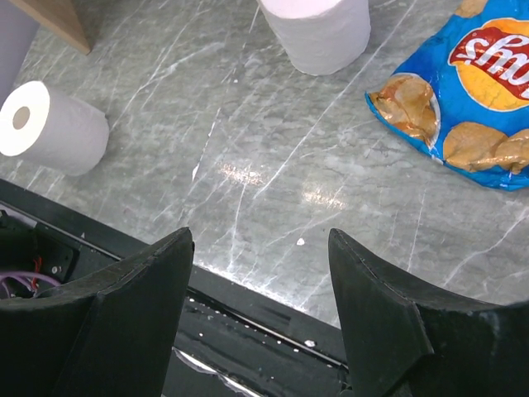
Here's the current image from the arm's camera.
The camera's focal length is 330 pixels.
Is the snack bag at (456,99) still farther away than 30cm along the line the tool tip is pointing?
No
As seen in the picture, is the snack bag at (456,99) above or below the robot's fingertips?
Above
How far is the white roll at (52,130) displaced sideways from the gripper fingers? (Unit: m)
Left by 0.294m
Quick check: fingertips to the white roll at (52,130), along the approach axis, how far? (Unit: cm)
26.6cm
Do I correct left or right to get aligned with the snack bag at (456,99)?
Right
